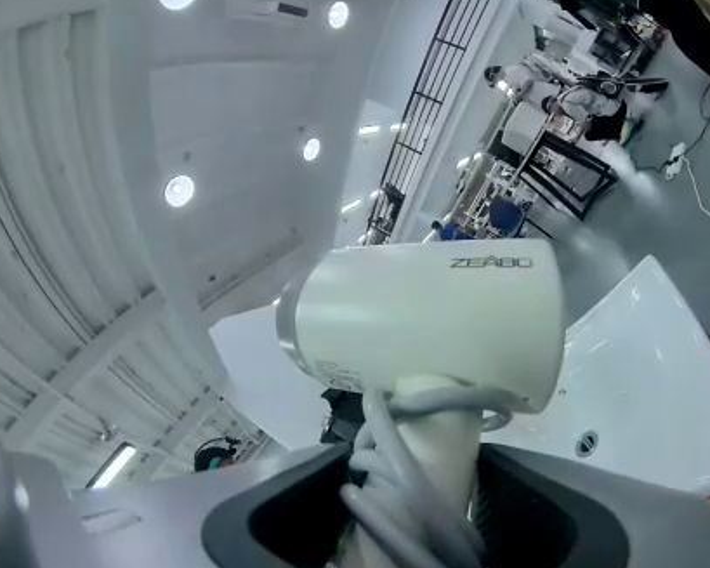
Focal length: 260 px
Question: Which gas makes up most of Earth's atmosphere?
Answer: Nitrogen

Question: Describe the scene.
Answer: A pale hair dryer with its cord wrapped around the handle is held between dark gripper fingers, in front of a glossy basin with a drain. Behind it is a large, bright indoor space with round ceiling lights, a black railing, and people near tables and equipment. The view is tilted and distorted by a wide-angle lens.

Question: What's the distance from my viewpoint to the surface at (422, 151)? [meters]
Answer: about 5.56 m

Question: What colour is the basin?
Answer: The basin is white.

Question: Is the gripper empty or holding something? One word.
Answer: Holding

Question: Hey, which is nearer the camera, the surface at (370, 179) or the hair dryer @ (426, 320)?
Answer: the hair dryer @ (426, 320)

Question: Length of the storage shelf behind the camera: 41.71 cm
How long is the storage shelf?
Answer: The storage shelf is 41.71 cm long.

